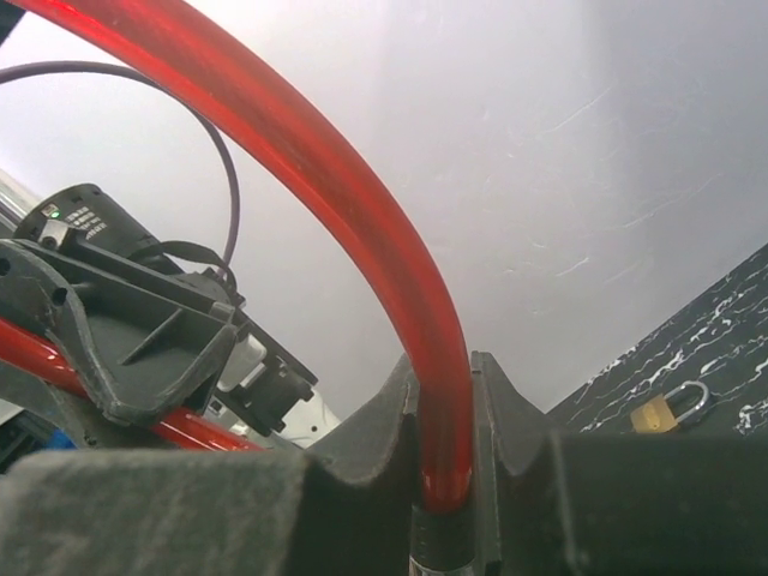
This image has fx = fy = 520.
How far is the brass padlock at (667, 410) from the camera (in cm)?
61.2
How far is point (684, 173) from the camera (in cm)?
78.3
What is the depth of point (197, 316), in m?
0.23
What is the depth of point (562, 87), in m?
0.74
